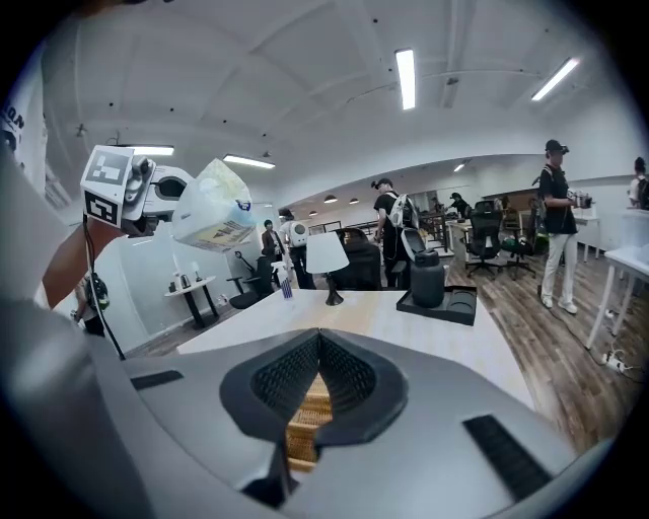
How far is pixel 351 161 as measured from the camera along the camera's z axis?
333.9cm

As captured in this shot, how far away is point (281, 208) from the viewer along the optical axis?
481.0cm

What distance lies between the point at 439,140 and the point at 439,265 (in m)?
3.646

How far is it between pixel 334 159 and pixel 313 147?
71.6cm

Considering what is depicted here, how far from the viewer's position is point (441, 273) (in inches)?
19.41

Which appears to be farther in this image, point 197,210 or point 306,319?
point 306,319

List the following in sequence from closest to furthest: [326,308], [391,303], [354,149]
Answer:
[391,303]
[326,308]
[354,149]

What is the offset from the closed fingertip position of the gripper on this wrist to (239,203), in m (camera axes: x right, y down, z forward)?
(-0.097, -0.120, 0.068)

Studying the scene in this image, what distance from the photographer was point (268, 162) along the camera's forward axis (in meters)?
2.946

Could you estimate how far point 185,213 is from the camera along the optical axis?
0.477 ft

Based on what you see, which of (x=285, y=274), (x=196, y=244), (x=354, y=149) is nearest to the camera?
(x=196, y=244)

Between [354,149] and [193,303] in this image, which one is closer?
[193,303]

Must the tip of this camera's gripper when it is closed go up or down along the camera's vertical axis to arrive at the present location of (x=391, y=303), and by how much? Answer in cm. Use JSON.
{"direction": "down", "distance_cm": 16.4}

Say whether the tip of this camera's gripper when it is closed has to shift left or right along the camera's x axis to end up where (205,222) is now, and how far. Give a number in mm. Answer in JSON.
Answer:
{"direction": "left", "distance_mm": 128}

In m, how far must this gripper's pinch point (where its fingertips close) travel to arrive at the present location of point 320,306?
0.696

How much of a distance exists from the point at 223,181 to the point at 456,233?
4891mm

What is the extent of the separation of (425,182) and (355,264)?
201.90 inches

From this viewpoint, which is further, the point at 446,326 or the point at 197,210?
the point at 446,326

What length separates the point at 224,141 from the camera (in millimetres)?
2596

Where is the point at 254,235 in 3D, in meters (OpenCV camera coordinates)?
(-1.930, -0.572, 4.096)

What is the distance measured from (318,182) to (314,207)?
1.674 metres

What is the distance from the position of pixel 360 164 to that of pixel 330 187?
3.132 feet

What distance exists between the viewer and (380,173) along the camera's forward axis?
10.299ft

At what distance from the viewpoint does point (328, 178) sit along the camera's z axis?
147.81 inches

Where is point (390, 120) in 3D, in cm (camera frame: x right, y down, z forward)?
(152.5, -302.9, 257.5)

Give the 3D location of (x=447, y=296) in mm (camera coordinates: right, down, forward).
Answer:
(537, 174, 538)

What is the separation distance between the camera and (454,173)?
360.6cm
